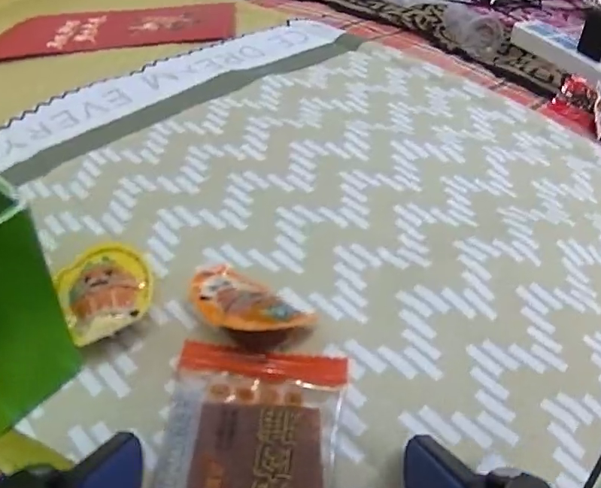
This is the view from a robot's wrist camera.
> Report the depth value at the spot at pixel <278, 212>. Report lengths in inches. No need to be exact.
The depth is 10 inches.
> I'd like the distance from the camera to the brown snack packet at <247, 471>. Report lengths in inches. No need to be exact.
Roughly 6 inches from the viewpoint.
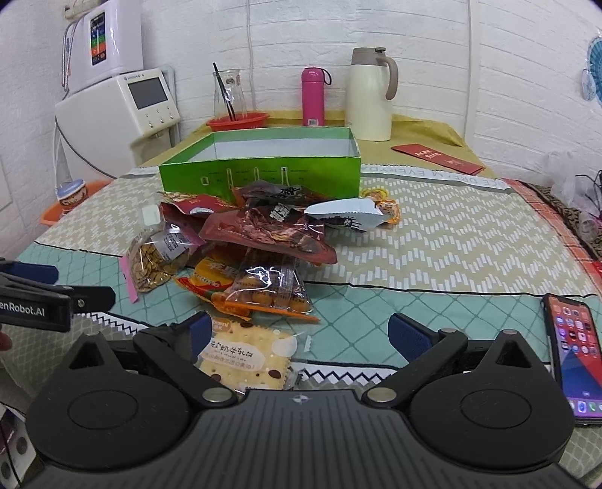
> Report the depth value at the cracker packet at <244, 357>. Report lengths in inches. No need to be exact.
The depth is 7 inches.
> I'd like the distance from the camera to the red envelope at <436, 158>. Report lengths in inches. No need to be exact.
Roughly 22 inches from the viewpoint.
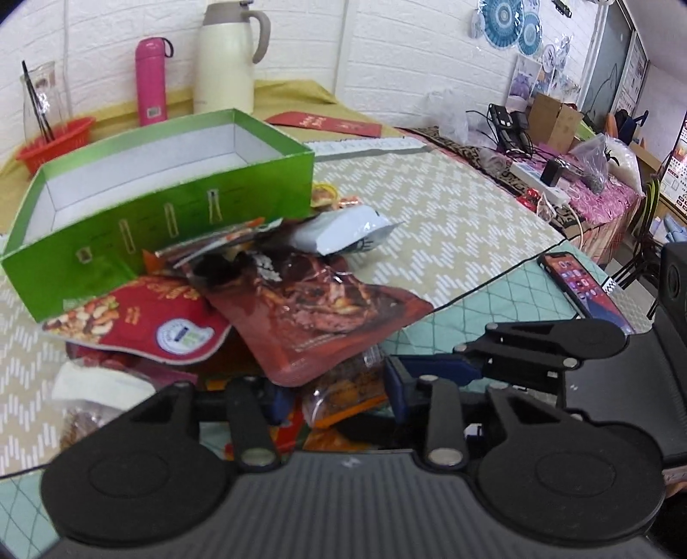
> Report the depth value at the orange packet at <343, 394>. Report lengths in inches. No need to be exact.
The depth is 6 inches.
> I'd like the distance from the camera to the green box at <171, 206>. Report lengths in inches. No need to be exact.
Roughly 8 inches from the viewpoint.
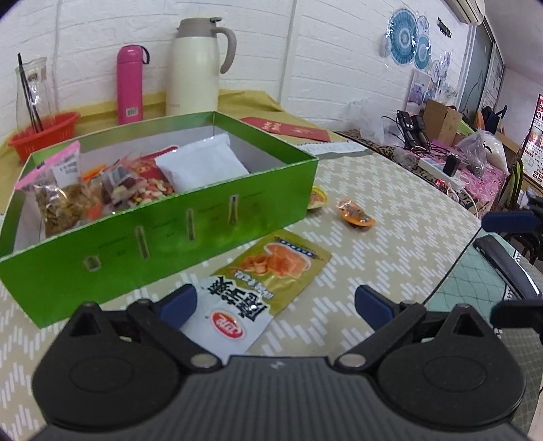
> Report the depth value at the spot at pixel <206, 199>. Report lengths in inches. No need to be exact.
The depth is 7 inches.
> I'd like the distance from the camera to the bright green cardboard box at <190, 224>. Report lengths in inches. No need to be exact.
Roughly 7 inches from the viewpoint.
